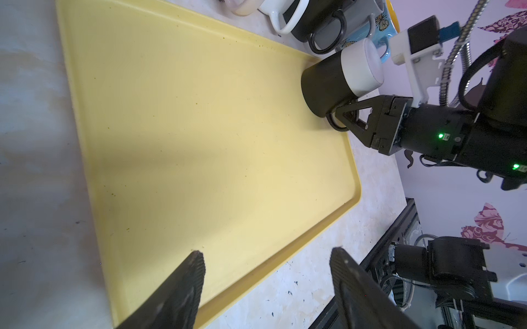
Operator: Given the mug at (339, 82), is the yellow tray at (199, 142) left or right of it in the image?
Robot: left
Operator: Is the yellow tray at (199, 142) down or up from the mug at (339, 82) as it appears in the image?
Robot: down
Operator: Is the yellow tray at (199, 142) supposed to come closer to the camera or go farther from the camera to get to the mug at (339, 82)?
Robot: farther
